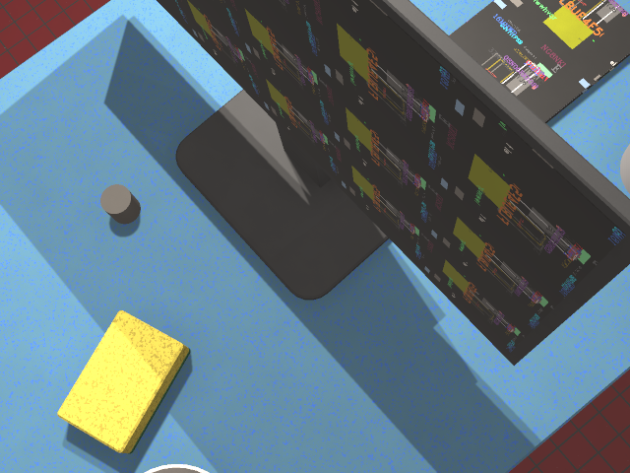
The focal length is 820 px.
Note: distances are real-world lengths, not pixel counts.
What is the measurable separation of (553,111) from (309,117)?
1.069ft

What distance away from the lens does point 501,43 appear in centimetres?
83.4

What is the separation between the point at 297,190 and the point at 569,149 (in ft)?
1.658

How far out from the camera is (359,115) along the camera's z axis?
48.7cm

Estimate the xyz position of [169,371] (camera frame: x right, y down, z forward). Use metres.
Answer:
(-0.133, 0.123, 0.747)

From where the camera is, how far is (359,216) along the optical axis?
79.6cm

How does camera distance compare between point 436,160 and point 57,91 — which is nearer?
point 436,160

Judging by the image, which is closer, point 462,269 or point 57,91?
point 462,269

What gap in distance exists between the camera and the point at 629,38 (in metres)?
0.824

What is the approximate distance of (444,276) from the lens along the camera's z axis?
603mm

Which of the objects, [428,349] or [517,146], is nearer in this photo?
[517,146]

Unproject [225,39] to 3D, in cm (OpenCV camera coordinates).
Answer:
(-6.9, -15.2, 63.2)

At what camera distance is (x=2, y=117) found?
34.27 inches

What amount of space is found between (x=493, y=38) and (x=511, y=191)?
1.647ft

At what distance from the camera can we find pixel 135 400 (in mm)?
739

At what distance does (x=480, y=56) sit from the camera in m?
0.832

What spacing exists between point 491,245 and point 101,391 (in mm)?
431

